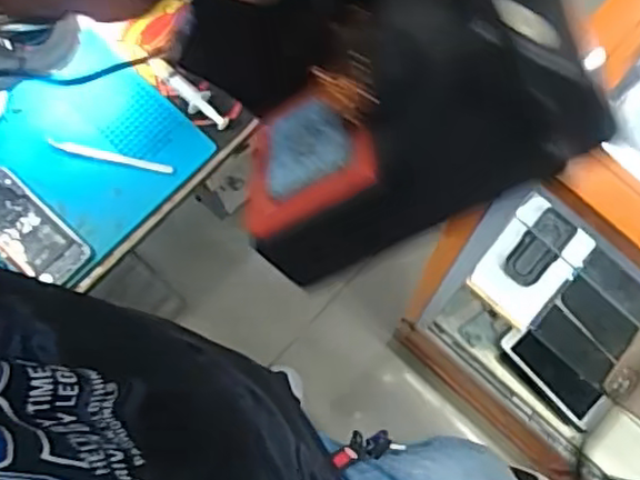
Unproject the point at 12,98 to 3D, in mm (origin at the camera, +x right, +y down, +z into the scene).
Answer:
(-357, -164, 883)

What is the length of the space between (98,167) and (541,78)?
2.479 feet

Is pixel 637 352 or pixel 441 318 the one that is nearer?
pixel 637 352

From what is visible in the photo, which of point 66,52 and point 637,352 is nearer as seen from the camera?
point 66,52

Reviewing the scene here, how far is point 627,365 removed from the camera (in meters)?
0.920

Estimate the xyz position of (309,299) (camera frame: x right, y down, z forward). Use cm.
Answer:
(-2.1, 12.7, 154.6)

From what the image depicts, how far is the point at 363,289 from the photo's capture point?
1.500m

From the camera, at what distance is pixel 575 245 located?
3.041ft

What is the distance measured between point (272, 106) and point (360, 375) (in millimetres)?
1261

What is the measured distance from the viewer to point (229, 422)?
1.603ft

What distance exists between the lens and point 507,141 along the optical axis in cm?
20.5

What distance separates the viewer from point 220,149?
2.891 ft

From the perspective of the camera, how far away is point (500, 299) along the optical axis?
36.81 inches

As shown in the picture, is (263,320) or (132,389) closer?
(132,389)

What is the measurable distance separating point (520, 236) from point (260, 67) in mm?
717

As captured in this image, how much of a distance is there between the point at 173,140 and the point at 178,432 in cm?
49.8

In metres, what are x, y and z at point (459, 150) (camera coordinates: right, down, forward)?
(0.041, -0.026, 0.213)

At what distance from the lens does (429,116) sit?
0.213 meters

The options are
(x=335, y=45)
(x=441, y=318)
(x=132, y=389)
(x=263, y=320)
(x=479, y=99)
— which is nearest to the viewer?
(x=479, y=99)

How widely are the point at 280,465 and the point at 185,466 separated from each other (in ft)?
0.577

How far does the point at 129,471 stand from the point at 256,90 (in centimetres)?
21.1

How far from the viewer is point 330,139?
0.822 ft

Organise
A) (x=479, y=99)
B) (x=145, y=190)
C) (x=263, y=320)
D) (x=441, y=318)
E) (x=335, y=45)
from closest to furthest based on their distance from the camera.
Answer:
(x=479, y=99), (x=335, y=45), (x=145, y=190), (x=441, y=318), (x=263, y=320)
